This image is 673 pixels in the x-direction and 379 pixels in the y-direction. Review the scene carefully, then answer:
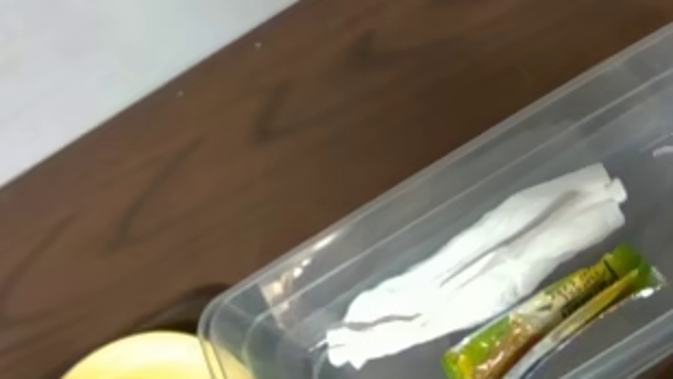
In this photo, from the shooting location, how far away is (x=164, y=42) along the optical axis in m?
0.570

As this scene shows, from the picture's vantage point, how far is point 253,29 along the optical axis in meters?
0.593

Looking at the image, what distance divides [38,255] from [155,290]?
0.366ft

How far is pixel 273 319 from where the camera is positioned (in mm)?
405

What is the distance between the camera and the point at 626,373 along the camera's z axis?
0.374m

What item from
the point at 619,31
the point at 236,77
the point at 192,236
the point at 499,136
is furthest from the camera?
the point at 236,77

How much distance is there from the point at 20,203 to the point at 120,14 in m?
0.177

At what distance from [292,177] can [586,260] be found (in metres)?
0.218

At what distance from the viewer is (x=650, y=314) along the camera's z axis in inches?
15.10

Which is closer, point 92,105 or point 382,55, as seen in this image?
point 382,55

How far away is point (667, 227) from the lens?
0.401m

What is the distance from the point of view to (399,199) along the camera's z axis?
39.0cm

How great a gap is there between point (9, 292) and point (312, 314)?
269 millimetres

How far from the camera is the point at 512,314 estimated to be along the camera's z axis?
1.294ft

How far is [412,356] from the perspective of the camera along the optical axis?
424mm

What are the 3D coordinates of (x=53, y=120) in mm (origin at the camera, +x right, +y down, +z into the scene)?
(-215, -51, 586)

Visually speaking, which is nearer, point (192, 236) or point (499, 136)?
point (499, 136)

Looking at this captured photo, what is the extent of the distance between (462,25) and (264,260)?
0.224m

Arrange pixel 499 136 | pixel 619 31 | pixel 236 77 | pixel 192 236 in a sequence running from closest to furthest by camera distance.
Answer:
pixel 499 136, pixel 619 31, pixel 192 236, pixel 236 77

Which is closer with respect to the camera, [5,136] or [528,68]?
[528,68]

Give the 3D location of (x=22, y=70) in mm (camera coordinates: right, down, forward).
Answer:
(-218, -82, 542)

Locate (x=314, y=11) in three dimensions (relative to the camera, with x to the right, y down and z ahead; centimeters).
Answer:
(-1.5, -13.9, 57.9)

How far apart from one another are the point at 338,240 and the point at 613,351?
0.516 feet
